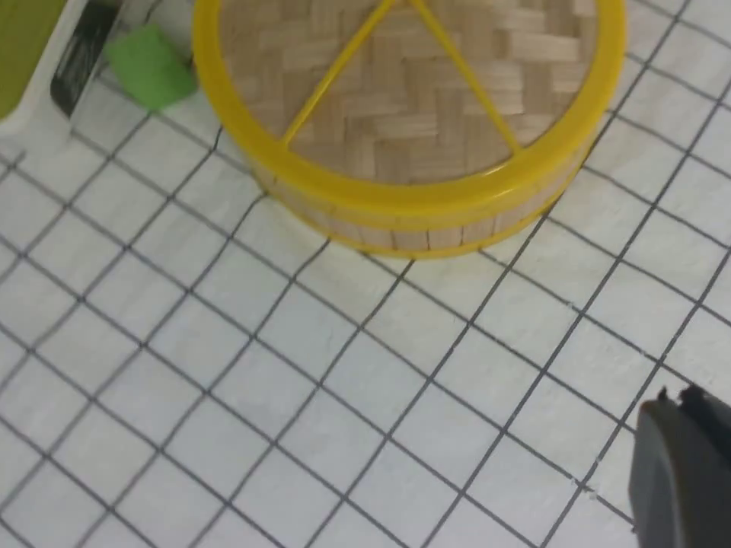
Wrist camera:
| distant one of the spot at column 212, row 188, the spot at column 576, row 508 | the spot at column 212, row 188 |
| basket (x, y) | column 402, row 231 |
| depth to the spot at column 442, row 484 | 36.3 cm |
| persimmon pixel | persimmon not visible |
